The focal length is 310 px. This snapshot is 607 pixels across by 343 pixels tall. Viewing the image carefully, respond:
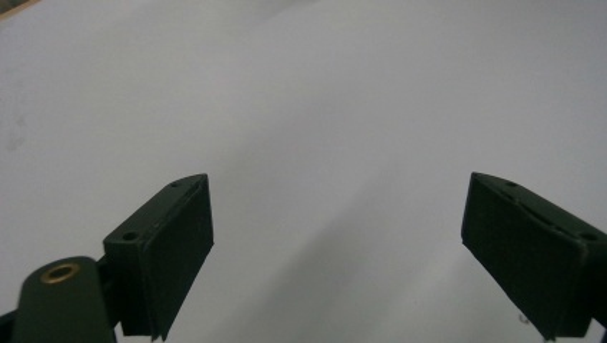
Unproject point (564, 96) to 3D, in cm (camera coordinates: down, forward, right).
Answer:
(-4.4, 18.0, 15.3)

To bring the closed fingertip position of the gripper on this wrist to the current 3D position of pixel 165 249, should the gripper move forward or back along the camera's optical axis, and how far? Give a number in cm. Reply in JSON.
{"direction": "back", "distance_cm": 4.2}

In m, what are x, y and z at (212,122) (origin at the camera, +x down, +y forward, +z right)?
(-0.033, 0.204, -0.060)

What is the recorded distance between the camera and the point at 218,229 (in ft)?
0.544

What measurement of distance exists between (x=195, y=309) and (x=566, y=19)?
11.56 inches

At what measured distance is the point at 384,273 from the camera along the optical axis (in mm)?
144

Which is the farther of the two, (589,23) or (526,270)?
(589,23)

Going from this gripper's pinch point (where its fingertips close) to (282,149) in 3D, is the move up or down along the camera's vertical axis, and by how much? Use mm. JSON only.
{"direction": "up", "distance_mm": 21}

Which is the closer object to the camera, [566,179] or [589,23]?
[566,179]

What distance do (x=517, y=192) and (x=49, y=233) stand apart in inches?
8.91

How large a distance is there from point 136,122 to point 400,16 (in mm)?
207

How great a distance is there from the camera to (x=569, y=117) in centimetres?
17.3

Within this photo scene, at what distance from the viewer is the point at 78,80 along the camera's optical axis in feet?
0.798

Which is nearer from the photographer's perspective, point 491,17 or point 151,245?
point 151,245

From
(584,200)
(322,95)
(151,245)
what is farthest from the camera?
(322,95)

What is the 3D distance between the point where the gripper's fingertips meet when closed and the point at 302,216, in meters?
0.053

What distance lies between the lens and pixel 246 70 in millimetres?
225

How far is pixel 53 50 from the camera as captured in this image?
26.8cm

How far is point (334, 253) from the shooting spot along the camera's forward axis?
0.498ft

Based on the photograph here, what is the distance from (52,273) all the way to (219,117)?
153 millimetres

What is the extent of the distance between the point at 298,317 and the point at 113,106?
19.5 cm

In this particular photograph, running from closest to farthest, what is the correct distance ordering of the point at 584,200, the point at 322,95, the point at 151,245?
1. the point at 151,245
2. the point at 584,200
3. the point at 322,95

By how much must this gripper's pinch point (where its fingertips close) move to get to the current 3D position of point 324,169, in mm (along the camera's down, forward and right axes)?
(-9, 63, 2)

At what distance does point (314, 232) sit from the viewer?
159 millimetres

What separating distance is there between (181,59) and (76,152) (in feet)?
0.327

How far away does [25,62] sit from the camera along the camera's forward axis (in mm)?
264

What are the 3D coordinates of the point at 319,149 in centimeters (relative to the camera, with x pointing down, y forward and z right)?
(-1.3, 18.3, 1.0)
